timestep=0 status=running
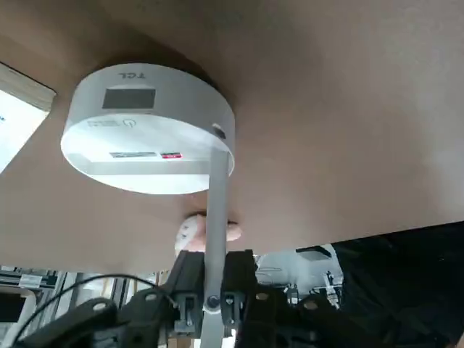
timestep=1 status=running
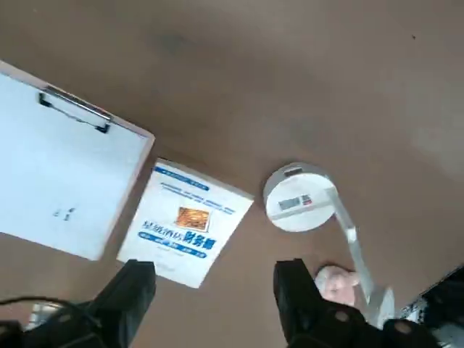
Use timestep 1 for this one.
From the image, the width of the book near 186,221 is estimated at 17 centimeters.
